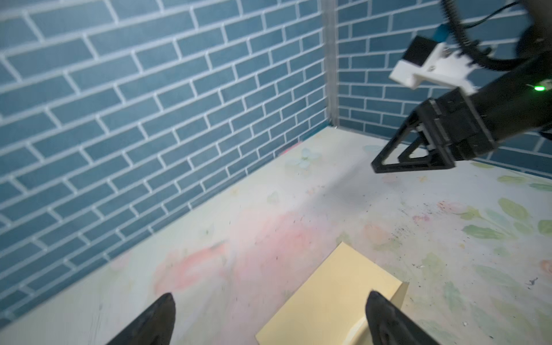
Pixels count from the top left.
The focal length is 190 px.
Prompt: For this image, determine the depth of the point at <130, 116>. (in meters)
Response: Approximately 0.450 m

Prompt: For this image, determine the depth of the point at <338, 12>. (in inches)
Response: Approximately 23.8 in

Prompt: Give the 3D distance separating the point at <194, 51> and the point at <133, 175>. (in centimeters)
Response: Approximately 32.7 cm

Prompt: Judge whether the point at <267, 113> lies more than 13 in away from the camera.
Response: Yes

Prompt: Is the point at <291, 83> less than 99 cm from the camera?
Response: Yes

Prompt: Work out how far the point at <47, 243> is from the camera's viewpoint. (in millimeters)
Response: Approximately 453 mm

